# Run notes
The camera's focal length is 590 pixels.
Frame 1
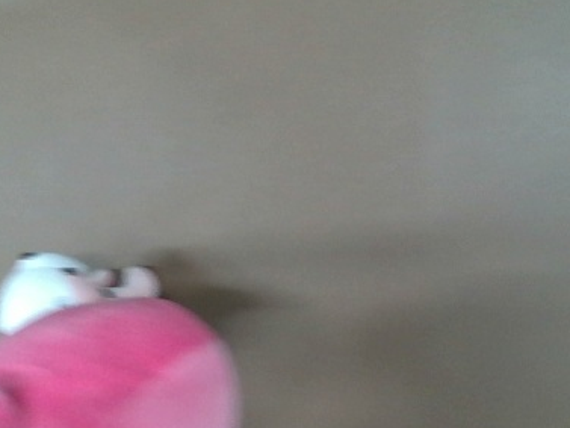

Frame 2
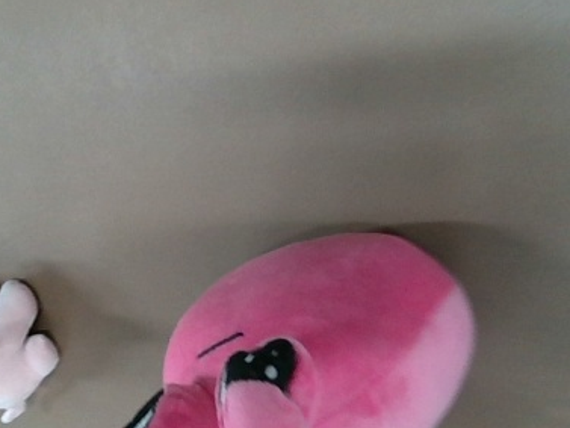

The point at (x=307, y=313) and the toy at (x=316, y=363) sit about 0.029 meters from each other.
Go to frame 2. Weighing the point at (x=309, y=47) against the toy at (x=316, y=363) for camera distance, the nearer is the toy at (x=316, y=363).
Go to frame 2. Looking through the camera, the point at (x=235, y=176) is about 0.416 meters away.
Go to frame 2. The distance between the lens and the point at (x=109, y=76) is 0.437 meters.
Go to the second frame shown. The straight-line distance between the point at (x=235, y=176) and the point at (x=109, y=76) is 0.122 meters.
